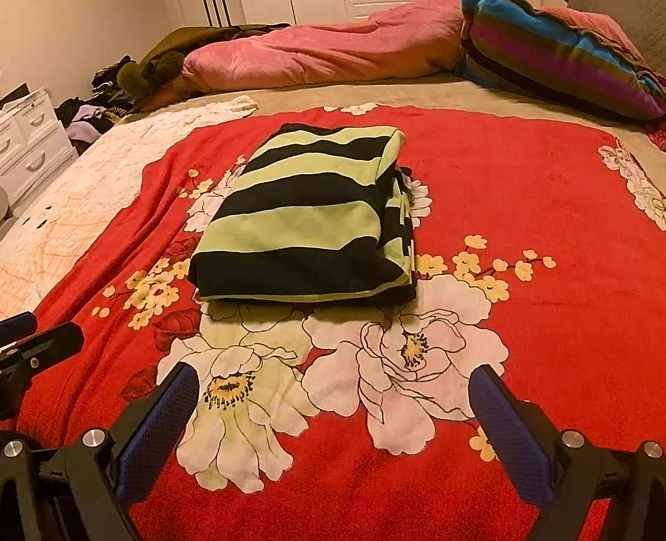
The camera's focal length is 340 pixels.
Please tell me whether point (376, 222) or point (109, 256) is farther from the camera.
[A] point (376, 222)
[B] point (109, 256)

[B]

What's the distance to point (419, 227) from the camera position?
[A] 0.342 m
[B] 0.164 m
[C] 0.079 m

[A]

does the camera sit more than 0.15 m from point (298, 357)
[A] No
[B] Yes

[B]

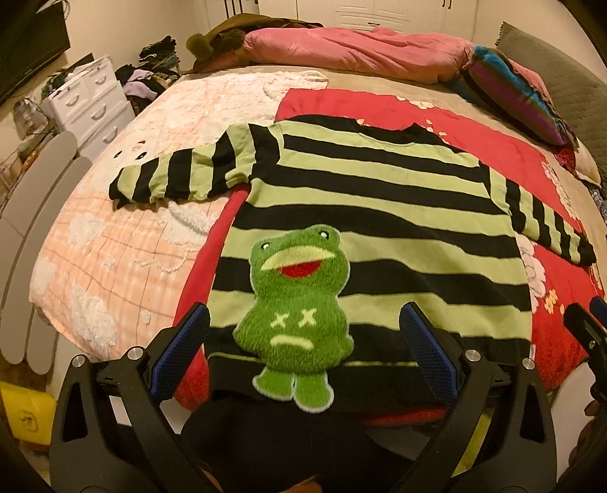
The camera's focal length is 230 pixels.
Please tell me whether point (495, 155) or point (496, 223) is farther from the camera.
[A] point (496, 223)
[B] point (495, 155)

[B]

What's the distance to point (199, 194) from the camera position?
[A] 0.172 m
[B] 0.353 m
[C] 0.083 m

[B]

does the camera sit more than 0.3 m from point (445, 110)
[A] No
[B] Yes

[B]

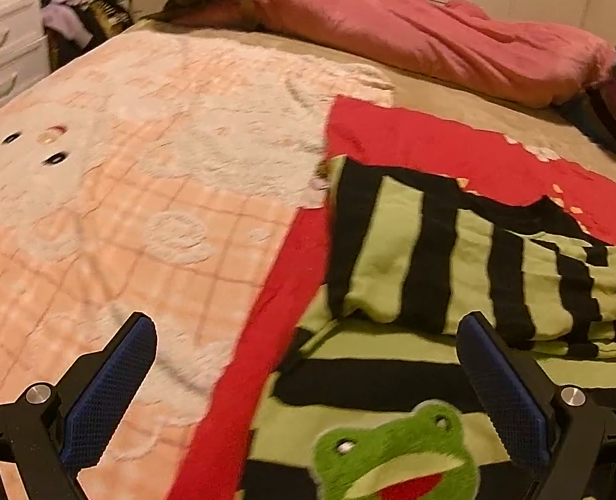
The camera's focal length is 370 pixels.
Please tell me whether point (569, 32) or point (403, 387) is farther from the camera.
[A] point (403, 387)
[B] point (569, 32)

[B]

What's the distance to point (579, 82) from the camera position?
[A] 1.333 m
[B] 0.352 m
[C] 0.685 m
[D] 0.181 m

[C]

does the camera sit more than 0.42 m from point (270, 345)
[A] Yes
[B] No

[B]

